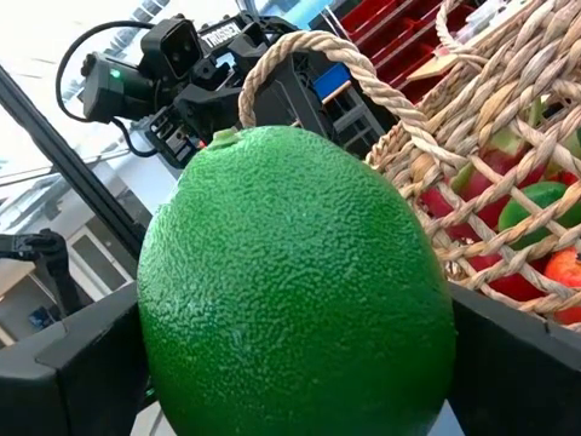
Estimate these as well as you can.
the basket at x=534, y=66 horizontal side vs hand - right
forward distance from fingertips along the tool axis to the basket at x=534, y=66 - 100 mm
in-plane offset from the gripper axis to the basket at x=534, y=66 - right by 124 mm, up by 59 mm
